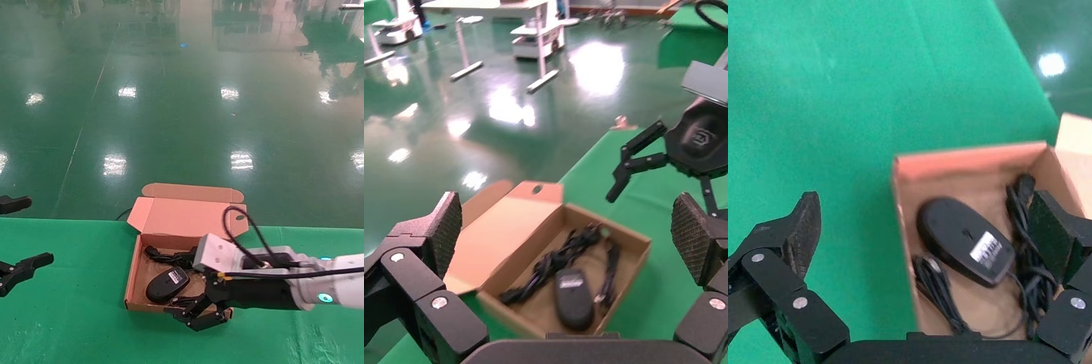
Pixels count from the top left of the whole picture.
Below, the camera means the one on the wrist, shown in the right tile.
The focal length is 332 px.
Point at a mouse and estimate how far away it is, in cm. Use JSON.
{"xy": [966, 240], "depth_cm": 33.8}
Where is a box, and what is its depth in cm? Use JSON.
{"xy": [961, 161], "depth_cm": 36.4}
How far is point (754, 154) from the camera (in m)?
0.382
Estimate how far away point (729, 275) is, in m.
0.098
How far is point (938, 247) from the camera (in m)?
0.334
